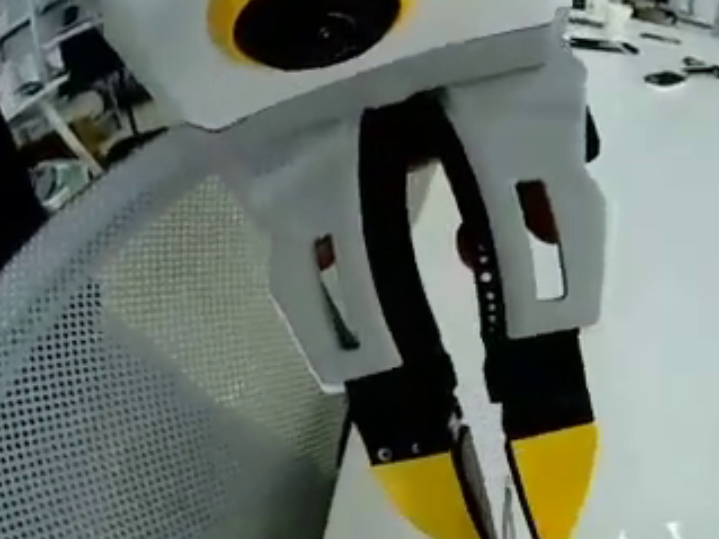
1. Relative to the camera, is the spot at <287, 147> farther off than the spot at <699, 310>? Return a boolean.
False
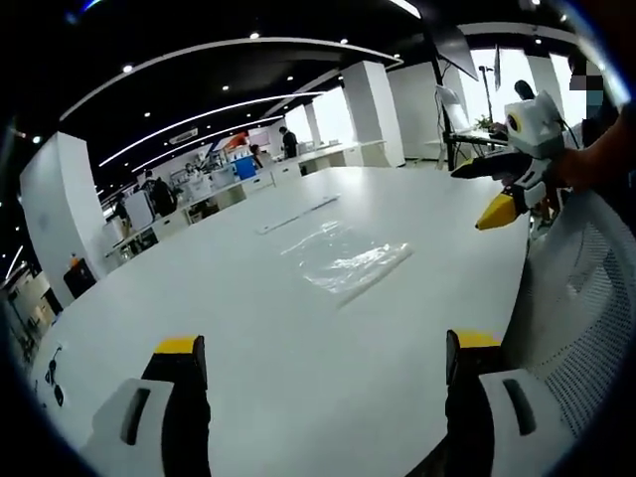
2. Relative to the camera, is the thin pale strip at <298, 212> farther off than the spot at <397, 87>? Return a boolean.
False
